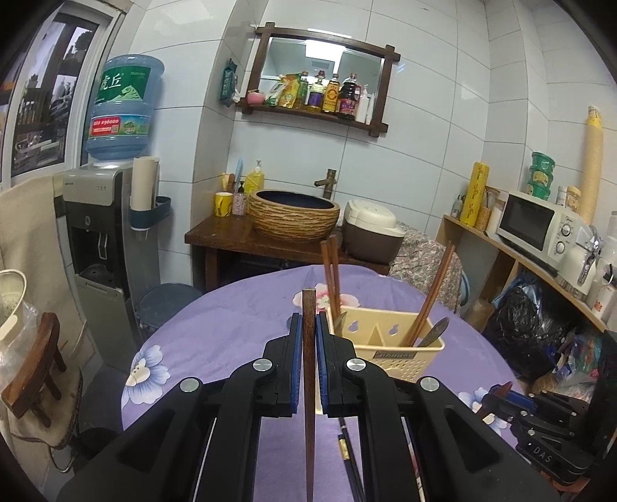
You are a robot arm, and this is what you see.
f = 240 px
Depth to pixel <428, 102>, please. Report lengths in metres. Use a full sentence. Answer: Relative to the camera, pixel <428, 102> sits at a depth of 0.992 meters.
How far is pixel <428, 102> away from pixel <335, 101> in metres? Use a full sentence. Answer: The distance from pixel <428, 102> to pixel <335, 101> is 0.564 meters.
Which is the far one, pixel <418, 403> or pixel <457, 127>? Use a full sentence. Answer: Checking pixel <418, 403> against pixel <457, 127>, the farther from the camera turns out to be pixel <457, 127>.
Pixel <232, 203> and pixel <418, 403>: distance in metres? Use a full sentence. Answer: Pixel <232, 203> and pixel <418, 403> are 1.127 meters apart.
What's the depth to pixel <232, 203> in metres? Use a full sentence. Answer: The picture puts pixel <232, 203> at a depth of 1.065 meters.
